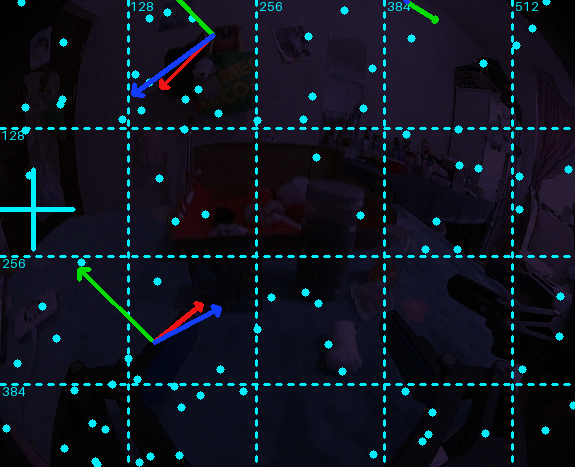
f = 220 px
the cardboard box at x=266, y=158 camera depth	484 mm
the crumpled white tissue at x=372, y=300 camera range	239 mm
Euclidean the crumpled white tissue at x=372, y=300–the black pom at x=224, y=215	270 mm
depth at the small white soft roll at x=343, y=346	170 mm
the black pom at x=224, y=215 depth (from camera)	367 mm
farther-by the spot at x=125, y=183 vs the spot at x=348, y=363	985 mm
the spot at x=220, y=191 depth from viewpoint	497 mm
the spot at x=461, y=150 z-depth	1350 mm
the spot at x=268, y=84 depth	1057 mm
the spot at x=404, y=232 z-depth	250 mm
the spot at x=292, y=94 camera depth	1120 mm
